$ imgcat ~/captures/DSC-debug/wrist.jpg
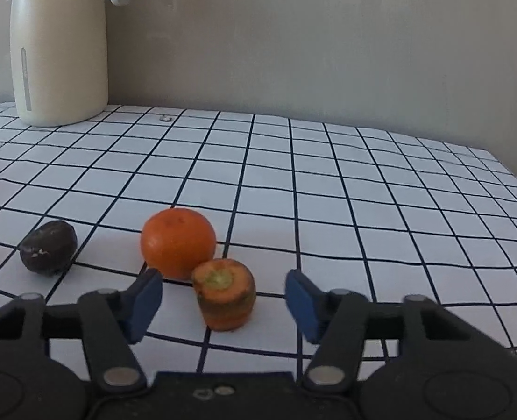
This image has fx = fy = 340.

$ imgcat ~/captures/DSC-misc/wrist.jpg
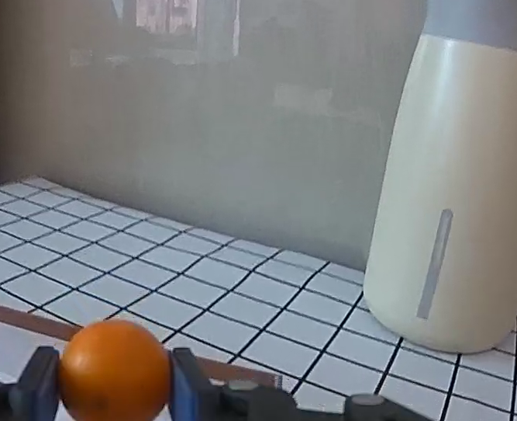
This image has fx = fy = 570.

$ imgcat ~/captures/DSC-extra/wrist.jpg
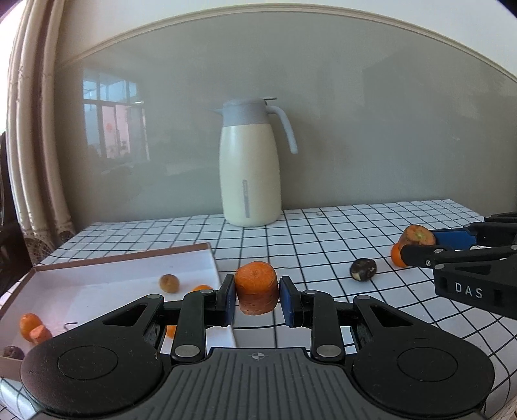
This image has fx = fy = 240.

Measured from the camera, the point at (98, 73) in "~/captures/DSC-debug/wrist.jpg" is 377 mm away.
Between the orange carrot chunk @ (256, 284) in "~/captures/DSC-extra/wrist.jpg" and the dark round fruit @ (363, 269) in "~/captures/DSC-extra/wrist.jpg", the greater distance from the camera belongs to the dark round fruit.
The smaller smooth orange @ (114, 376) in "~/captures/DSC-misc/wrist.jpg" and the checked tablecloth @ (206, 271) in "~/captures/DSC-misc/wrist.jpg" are 362 mm apart.
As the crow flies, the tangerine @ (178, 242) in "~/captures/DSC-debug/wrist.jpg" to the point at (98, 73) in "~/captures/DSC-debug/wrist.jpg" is 314 mm.
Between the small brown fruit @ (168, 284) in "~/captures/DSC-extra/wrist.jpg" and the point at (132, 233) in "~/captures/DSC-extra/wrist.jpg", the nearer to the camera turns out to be the small brown fruit @ (168, 284) in "~/captures/DSC-extra/wrist.jpg".
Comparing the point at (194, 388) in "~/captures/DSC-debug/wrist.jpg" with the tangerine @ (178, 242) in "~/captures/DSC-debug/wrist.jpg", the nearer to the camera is the point at (194, 388) in "~/captures/DSC-debug/wrist.jpg".
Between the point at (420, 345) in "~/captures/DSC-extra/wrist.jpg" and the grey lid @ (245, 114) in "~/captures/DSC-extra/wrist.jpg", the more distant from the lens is the grey lid @ (245, 114) in "~/captures/DSC-extra/wrist.jpg".
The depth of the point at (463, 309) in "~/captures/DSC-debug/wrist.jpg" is 193 mm.
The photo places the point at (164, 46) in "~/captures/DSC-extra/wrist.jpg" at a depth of 476 mm.
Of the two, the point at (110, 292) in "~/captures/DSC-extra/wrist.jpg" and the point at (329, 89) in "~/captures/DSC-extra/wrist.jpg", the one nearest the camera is the point at (110, 292) in "~/captures/DSC-extra/wrist.jpg".
